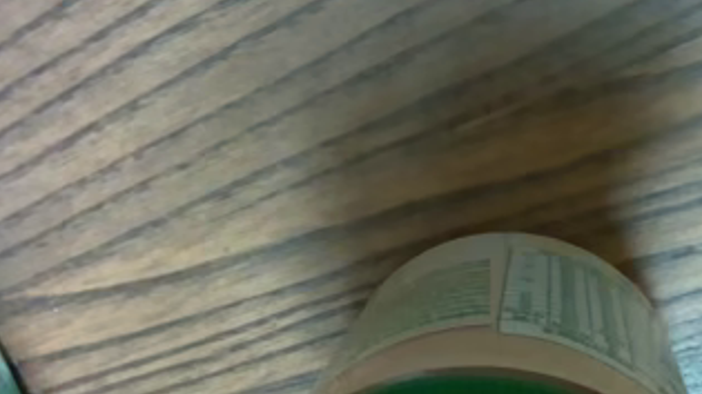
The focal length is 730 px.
Q: From the camera, how far is the spot at pixel (567, 136)? Tell me briefly.
A: 133 mm from the camera.
Q: nearer the camera? the spot at pixel (429, 103) or the spot at pixel (61, 170)
Tell me briefly.
A: The spot at pixel (429, 103) is in front.
Q: Tell me the distance from the viewpoint to the spot at pixel (313, 52). Tell me briefly.
A: I'd say 142 mm.
